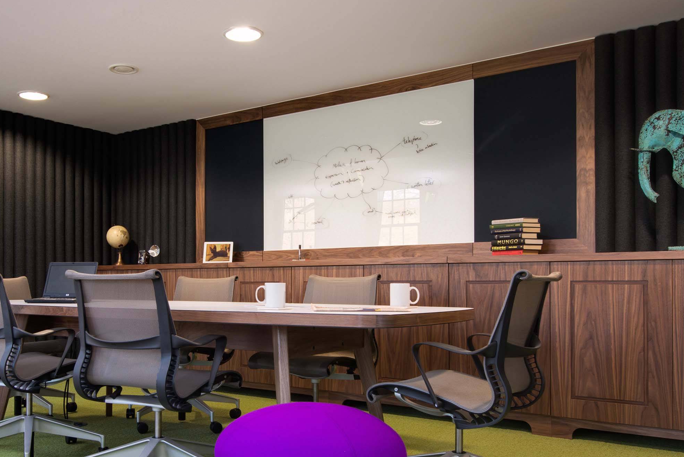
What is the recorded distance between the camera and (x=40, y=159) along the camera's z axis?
6022 mm

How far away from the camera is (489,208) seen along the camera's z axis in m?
4.86

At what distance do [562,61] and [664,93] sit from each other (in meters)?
0.69

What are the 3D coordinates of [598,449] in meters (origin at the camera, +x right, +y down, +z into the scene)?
(1.40, 1.23, 3.70)

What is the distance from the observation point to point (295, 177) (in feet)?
18.8

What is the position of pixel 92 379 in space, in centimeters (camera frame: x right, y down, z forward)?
(-108, 65, 263)

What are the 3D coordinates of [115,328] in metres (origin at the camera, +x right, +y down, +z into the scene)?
(-0.95, 0.42, 2.58)

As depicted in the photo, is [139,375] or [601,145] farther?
[601,145]

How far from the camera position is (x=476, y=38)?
14.7 ft

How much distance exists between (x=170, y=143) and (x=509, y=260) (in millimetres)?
3717

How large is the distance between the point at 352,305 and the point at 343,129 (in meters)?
2.52

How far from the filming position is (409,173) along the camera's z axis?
5.20 meters

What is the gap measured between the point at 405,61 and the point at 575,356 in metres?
2.35

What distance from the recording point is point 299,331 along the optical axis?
2.97 meters

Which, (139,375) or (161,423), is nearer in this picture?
(139,375)

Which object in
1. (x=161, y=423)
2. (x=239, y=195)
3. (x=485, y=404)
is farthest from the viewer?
(x=239, y=195)

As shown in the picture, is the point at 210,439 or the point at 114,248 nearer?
the point at 210,439

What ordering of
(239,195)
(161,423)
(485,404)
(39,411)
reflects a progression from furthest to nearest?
(239,195)
(39,411)
(161,423)
(485,404)

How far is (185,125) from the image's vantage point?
6363 mm

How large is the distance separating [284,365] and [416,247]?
2675 millimetres

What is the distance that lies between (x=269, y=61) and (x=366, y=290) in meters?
1.92

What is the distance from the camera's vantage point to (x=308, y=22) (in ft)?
13.4

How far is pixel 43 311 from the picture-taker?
3.16 m
